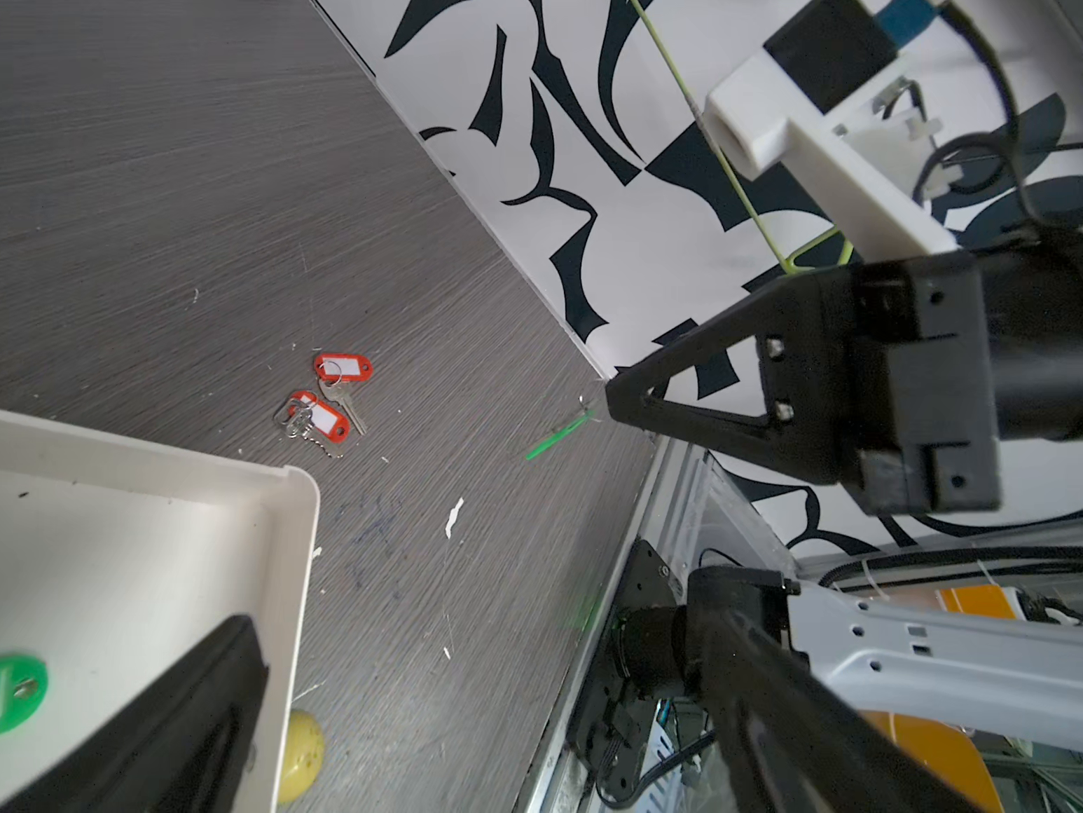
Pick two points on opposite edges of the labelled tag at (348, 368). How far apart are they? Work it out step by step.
Real size ≈ 4.8 cm
Edges: (314, 368), (373, 368)
Size in pixels = 373 - 314 = 59 px
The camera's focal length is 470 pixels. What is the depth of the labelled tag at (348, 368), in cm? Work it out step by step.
Distance = focal length × real size / size in pixels = 470 × 4.8 / 59 = 38.2 cm
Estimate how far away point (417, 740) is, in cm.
30.3
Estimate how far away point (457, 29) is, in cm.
56.0
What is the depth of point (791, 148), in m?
0.154
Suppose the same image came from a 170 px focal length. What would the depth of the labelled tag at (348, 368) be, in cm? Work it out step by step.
Distance = focal length × real size / size in pixels = 170 × 4.8 / 59 = 13.8 cm
